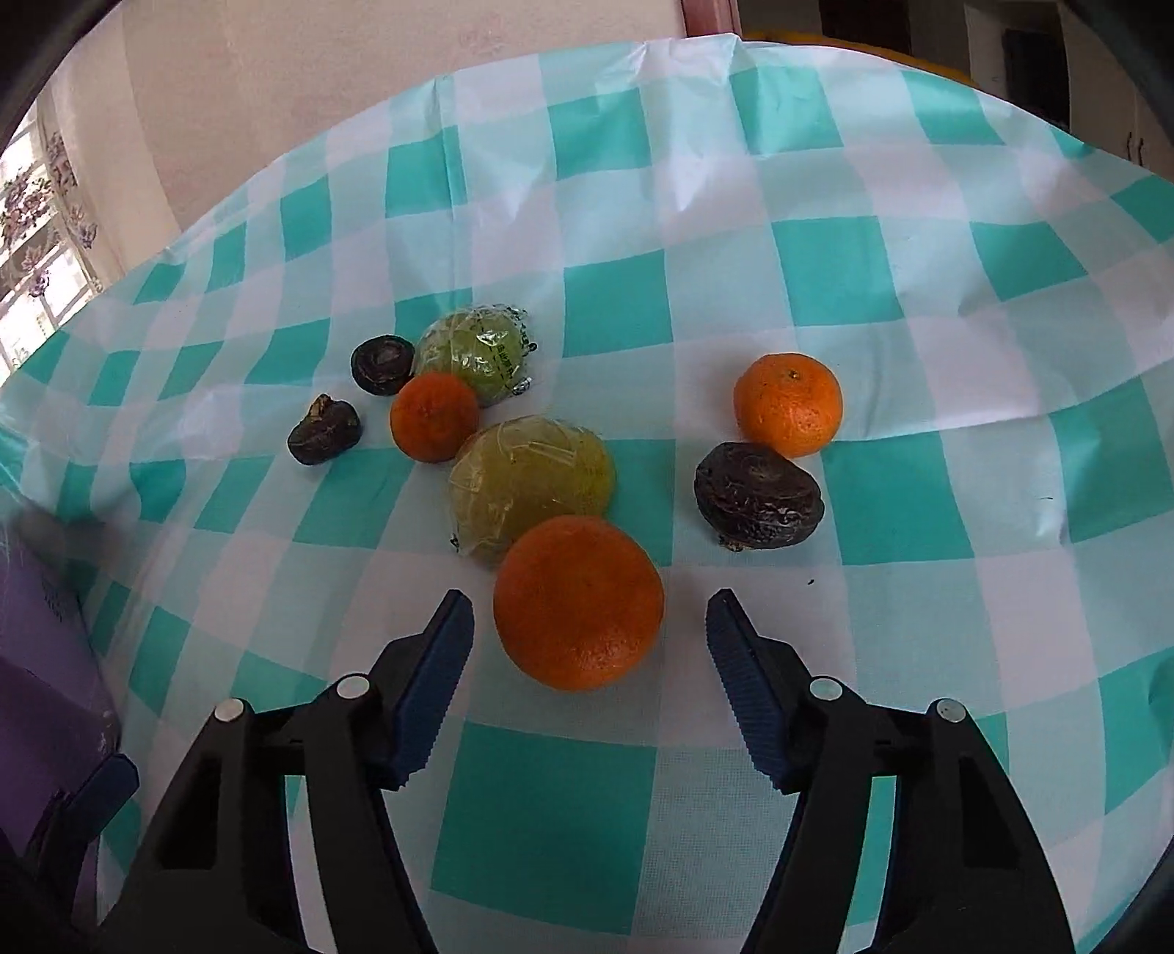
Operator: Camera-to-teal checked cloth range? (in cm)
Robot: Somewhere near 20.8 centimetres.
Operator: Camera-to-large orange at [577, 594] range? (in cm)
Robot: Somewhere near 10.3 centimetres.
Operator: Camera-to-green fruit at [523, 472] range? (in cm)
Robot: Somewhere near 14.4 centimetres.
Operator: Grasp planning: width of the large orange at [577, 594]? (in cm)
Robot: I'd estimate 4.2 centimetres.
